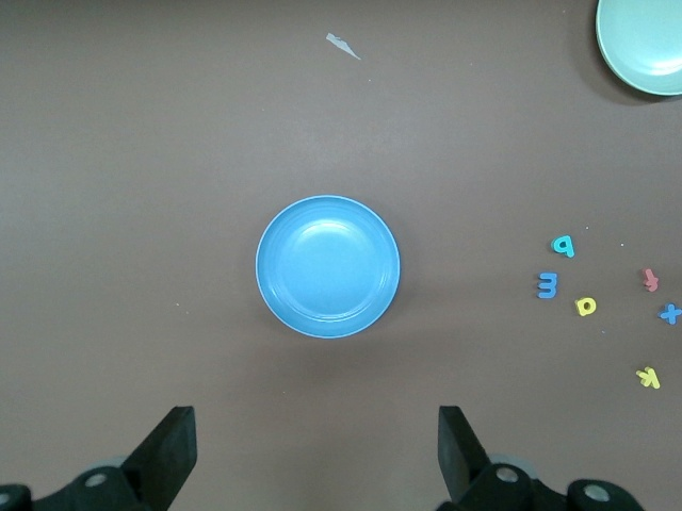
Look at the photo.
(1) Could you estimate how far pixel (322, 285) is from the camera?
Solution: 57.9 cm
(2) How far is pixel (157, 421) from where the picture was taken?
Solution: 61.8 cm
(3) What's the spatial distance between pixel (322, 285) and pixel (192, 249)?
Solution: 19.3 cm
(4) Camera-to-pixel (192, 249) range?
Solution: 58.7 cm
